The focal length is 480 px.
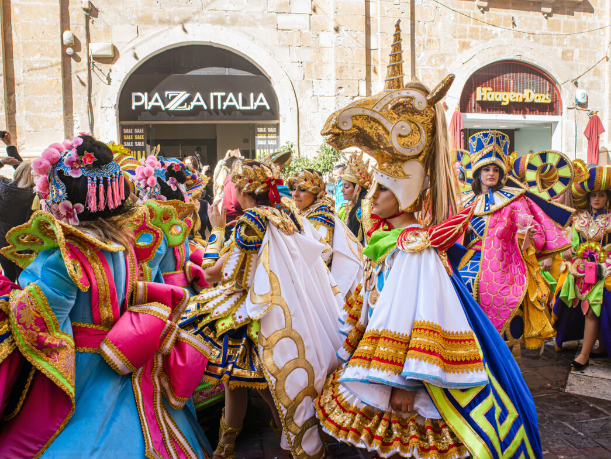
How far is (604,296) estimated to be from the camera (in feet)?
16.6

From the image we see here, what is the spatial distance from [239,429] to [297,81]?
10920 mm

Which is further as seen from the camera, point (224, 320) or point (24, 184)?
point (24, 184)

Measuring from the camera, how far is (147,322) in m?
2.37

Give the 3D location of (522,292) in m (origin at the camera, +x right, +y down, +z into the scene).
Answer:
(1.95, 0.56, 4.25)

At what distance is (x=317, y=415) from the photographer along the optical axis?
2521mm

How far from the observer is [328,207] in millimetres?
4989

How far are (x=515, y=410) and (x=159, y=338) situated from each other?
1761 mm

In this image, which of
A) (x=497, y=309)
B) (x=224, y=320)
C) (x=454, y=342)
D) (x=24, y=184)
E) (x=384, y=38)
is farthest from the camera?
(x=384, y=38)

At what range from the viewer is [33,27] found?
1123 cm

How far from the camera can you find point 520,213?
4.37m

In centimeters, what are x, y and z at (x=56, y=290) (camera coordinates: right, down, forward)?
(-108, 27, 209)

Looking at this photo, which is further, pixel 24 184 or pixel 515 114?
pixel 515 114

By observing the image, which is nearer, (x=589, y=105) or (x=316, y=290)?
(x=316, y=290)

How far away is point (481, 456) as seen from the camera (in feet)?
6.59

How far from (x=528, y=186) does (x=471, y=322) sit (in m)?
3.12

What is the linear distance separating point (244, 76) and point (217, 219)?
9917 millimetres

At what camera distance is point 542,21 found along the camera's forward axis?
47.2ft

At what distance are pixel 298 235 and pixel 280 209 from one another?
257mm

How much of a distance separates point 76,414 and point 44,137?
11.0 metres

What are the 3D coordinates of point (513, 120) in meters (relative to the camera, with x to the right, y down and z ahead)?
(6.60, -3.45, 15.07)

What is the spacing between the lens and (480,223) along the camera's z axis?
4488mm

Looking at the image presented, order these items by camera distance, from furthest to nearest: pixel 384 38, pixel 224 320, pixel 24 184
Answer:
1. pixel 384 38
2. pixel 24 184
3. pixel 224 320
